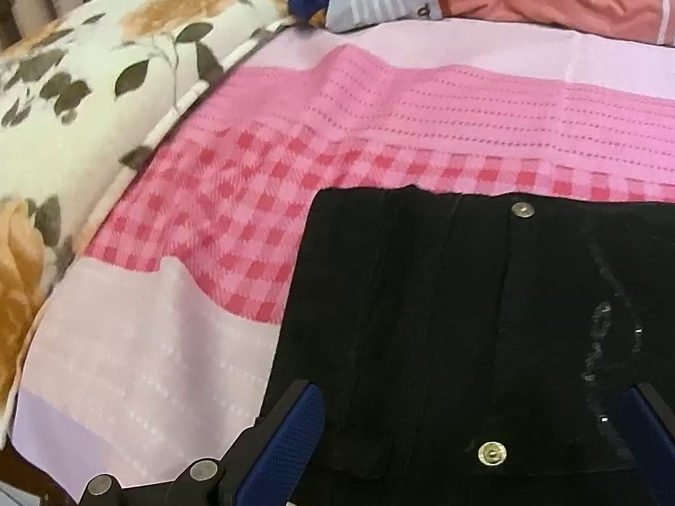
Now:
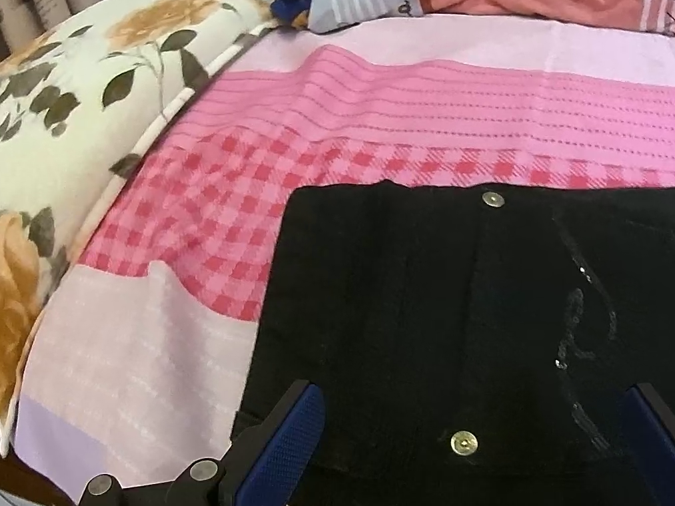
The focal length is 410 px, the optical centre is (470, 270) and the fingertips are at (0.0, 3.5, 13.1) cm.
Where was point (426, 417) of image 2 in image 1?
[430, 419]
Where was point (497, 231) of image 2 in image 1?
[525, 240]
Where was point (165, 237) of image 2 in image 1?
[178, 232]
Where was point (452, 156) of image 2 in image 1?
[475, 163]
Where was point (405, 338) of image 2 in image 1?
[430, 345]
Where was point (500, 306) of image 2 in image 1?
[528, 316]
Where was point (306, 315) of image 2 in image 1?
[326, 317]
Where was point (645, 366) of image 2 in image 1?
[661, 375]
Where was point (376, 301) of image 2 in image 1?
[402, 307]
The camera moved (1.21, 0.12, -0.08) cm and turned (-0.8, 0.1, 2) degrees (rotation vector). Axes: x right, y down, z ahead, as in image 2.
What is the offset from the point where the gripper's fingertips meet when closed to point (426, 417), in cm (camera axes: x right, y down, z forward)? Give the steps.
Same point in image 1: (430, 419)
Lens distortion: small
With the camera's turn undone = (430, 419) rotated by (0.8, -0.1, -2) degrees = (435, 414)
Disparity in x = 435 - 426 = 9 px, too small to triangulate
Depth ≈ 15.5 cm
Right of the camera ≈ -1.7 cm
Down from the camera ≈ 5.8 cm
From the fingertips = (right, down, depth) - fingertips = (-1.7, 5.8, 15.5) - (0.0, 3.5, 13.1) = (-1.7, 2.3, 2.4) cm
If I closed now, would that point be between the fingertips? no
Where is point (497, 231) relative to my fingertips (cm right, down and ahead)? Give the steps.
Same point in image 1: (525, 240)
Lens distortion: small
With the camera's turn undone = (525, 240) rotated by (0.8, -0.1, -2) degrees = (523, 232)
Disparity in x = 523 - 497 = 26 px
Pixels from centre = 523 - 470 = 53 px
Depth = (focal length * move right - pixels from centre * move ahead) / disparity = (410 * 1.21 - 53 * (-0.08)) / 26 = (496.1 - (-4.24)) / 26 = 500.34 / 26 = 19.2 cm
Right of the camera = (x - centre x) * depth / focal length = (497 - 470) * 19.2 / 410 = 1.3 cm
Down from the camera = (y - centre y) * depth / focal length = (231 - 270) * 19.2 / 410 = -1.8 cm
From the fingertips = (right, down, depth) - fingertips = (1.3, -1.8, 19.2) - (0.0, 3.5, 13.1) = (1.3, -5.3, 6.1) cm
If I closed now, would that point be between the fingertips? no
